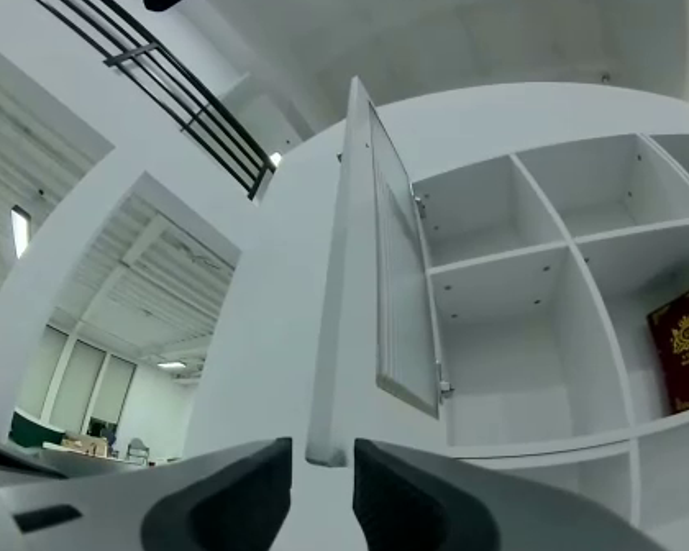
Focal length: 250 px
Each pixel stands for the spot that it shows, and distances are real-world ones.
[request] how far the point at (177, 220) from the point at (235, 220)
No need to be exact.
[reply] Approx. 39 cm.
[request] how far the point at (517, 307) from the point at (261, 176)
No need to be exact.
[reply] Approx. 239 cm.
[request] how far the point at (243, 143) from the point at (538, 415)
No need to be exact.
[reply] Approx. 284 cm.
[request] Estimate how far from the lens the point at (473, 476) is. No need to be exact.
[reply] Approx. 6 cm.
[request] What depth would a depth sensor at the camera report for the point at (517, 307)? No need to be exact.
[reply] Approx. 53 cm.
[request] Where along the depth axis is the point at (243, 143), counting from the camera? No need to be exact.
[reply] Approx. 227 cm.
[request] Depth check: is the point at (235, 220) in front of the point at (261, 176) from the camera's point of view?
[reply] Yes.
